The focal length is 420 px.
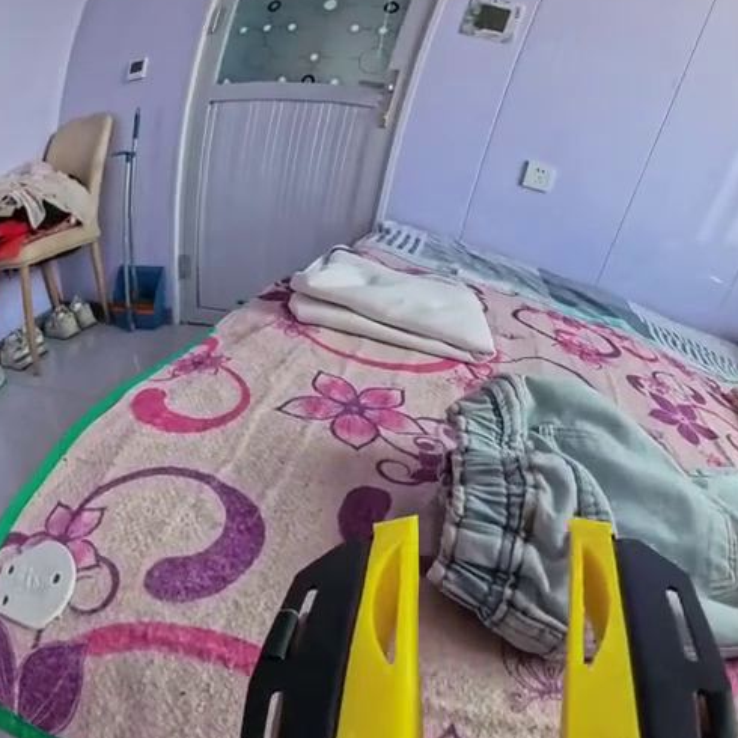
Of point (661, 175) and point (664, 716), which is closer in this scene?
point (664, 716)

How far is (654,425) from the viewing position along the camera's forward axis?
24.07 inches

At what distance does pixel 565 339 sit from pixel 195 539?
81.0 centimetres

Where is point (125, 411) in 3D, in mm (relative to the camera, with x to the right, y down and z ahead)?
(-236, 23, 390)

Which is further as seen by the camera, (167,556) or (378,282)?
(378,282)

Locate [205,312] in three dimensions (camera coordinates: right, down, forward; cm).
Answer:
(-78.5, -30.2, 206.7)

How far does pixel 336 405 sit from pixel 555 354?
48.1 cm

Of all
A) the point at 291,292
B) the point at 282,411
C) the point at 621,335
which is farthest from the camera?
the point at 621,335

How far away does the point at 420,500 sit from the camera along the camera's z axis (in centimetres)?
33.9

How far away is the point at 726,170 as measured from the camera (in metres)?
1.264

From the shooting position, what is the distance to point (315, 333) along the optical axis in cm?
61.9

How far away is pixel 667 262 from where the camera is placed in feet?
4.852

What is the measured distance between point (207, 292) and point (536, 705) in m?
2.113

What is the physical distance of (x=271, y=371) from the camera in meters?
0.502

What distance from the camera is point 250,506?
0.312 m

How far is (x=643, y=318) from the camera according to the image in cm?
133.8

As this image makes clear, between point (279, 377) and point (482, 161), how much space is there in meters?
1.412

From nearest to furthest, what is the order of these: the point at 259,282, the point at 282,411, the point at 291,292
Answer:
1. the point at 282,411
2. the point at 291,292
3. the point at 259,282

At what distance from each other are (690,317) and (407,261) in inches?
50.93

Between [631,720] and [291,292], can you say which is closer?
[631,720]

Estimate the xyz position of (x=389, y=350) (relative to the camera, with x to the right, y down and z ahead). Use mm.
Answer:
(28, -27, 623)

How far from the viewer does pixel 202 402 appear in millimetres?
424

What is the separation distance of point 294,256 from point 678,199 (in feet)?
5.114
